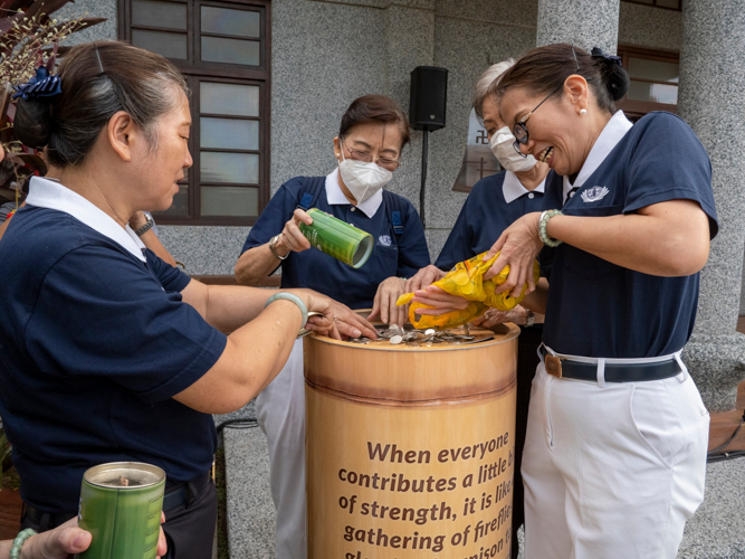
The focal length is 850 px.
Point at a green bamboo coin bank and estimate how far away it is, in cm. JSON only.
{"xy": [337, 238], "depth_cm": 160.5}
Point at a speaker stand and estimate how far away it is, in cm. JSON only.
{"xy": [423, 177], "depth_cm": 392.6}
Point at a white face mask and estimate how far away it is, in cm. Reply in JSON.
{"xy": [363, 177], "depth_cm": 197.7}
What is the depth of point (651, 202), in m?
1.35
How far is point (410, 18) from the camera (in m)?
3.78
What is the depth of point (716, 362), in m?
3.15
